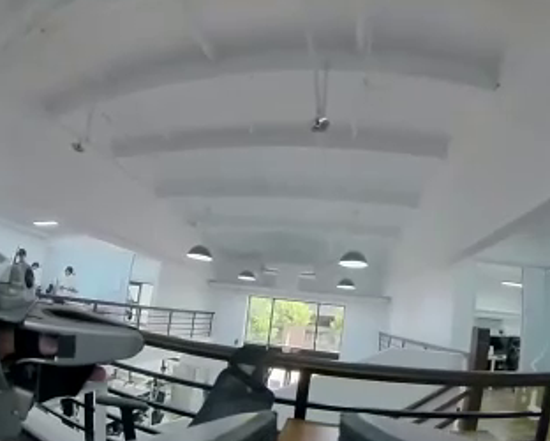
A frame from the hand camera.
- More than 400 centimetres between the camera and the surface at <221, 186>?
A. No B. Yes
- B
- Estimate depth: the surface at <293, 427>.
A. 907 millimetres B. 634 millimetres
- A
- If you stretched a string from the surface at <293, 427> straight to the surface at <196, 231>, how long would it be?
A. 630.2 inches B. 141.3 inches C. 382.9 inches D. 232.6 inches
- D
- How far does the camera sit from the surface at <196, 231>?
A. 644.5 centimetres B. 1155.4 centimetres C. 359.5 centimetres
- A
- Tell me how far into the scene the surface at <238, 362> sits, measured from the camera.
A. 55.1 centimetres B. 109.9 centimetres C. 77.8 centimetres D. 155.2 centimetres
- B
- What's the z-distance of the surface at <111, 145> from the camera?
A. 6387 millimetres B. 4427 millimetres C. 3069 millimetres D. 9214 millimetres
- B
